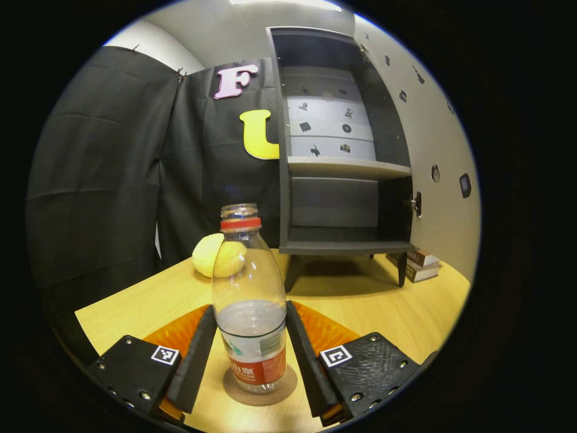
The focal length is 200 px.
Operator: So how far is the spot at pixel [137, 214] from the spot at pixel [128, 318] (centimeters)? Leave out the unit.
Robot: 84.1
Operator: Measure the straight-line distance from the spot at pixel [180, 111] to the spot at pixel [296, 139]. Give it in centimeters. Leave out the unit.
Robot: 86.9
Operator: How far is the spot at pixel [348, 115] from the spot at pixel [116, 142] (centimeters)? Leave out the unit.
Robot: 118.9
